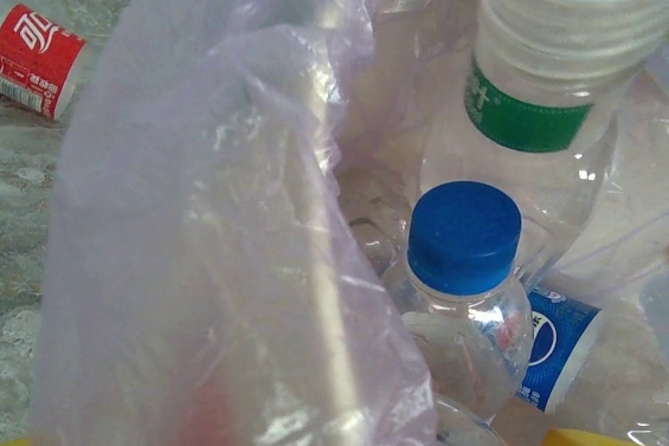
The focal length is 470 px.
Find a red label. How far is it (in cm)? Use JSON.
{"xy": [33, 52], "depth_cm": 30.7}
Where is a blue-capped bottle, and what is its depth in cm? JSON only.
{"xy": [457, 292], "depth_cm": 13.2}
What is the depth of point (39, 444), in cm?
8.5
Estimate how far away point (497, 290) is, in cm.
13.6
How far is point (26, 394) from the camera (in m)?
0.288
